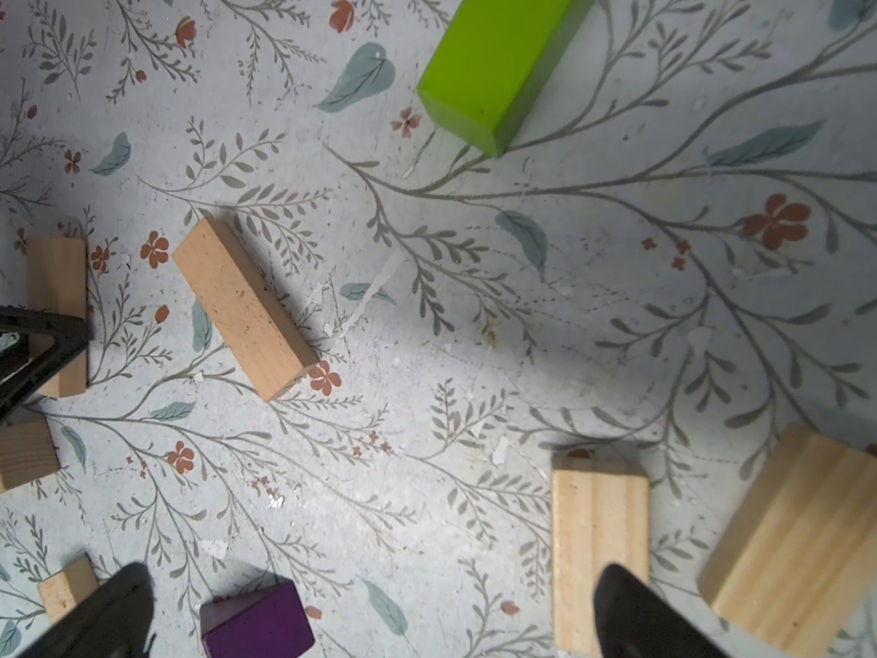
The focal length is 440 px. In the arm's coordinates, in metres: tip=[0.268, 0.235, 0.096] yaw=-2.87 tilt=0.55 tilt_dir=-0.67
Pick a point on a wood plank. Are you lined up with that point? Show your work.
Wood plank: pixel (597, 538)
Spot straight below the gripper: (445, 463)
Gap right in the picture ≈ 0.053 m
Gap up in the picture ≈ -0.015 m
Picture right, in the arm's axes = (cos(yaw), sin(yaw)) = (cos(-2.87), sin(-2.87)) = (-0.963, -0.268)
Picture up, in the arm's axes = (-sin(yaw), cos(yaw)) = (0.268, -0.963)
Move = gap right × picture right + gap up × picture up = 0.053 × (-0.963, -0.268) + (-0.015) × (0.268, -0.963) = (-0.055, 0.000) m
New position = tip + move = (0.268, 0.235) + (-0.055, 0.000) = (0.213, 0.235) m
Distance to move = √((-0.055)² + 0.000²) = 0.055 m
Lined up (within 0.02 m)? 0.055 ≥ 0.02, so no
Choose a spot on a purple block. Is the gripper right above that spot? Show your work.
Purple block: pixel (257, 640)
Spot straight below the gripper: (445, 463)
Gap right in the picture ≈ -0.078 m
Gap up in the picture ≈ -0.077 m
Picture right, in the arm's axes = (cos(yaw), sin(yaw)) = (cos(-2.87), sin(-2.87)) = (-0.963, -0.268)
Picture up, in the arm's axes = (-sin(yaw), cos(yaw)) = (0.268, -0.963)
Move = gap right × picture right + gap up × picture up = -0.078 × (-0.963, -0.268) + (-0.077) × (0.268, -0.963) = (0.054, 0.095) m
New position = tip + move = (0.268, 0.235) + (0.054, 0.095) = (0.322, 0.330) m
Distance to move = √(0.054² + 0.095²) = 0.109 m
Lined up (within 0.02 m)? 0.109 ≥ 0.02, so no
